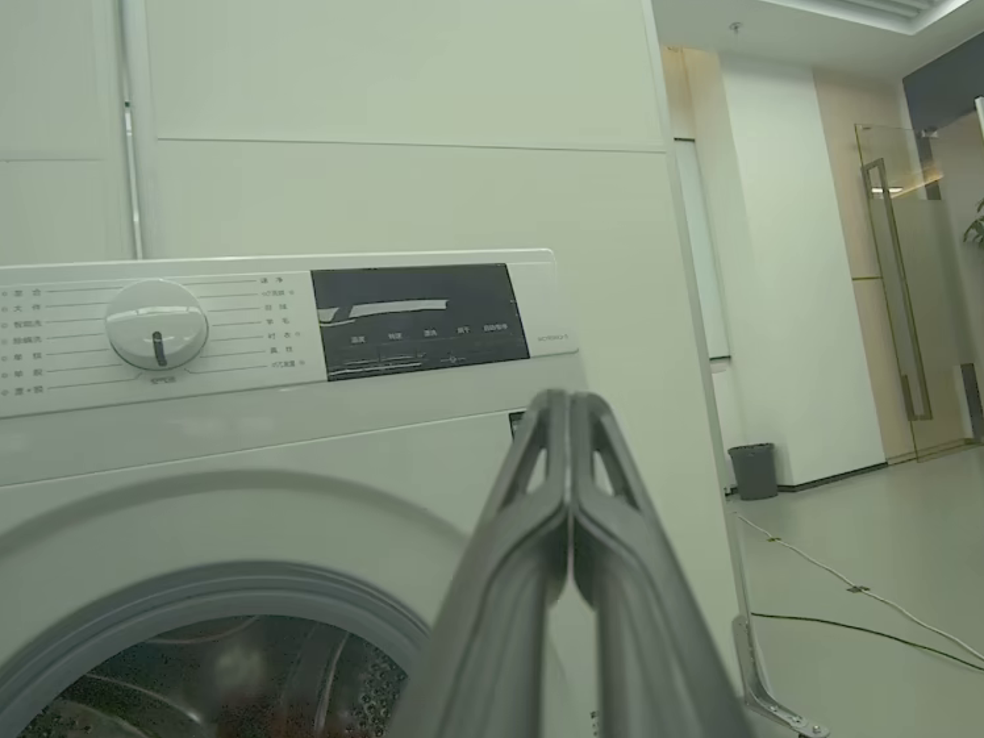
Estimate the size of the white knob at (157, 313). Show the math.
Actual size ≈ 5.3 cm
Edge pixels: (157, 280), (157, 369)
Size in pixels = 369 - 280 = 89 px
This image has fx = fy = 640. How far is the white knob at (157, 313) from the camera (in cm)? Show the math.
Depth = focal length · actual size / size in pixels = 640 · 5.3 / 89 = 38.1 cm
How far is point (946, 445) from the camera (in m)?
3.773
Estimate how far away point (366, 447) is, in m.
0.418
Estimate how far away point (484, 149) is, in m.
0.862
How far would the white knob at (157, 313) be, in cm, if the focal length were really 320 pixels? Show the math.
Depth = focal length · actual size / size in pixels = 320 · 5.3 / 89 = 19.1 cm
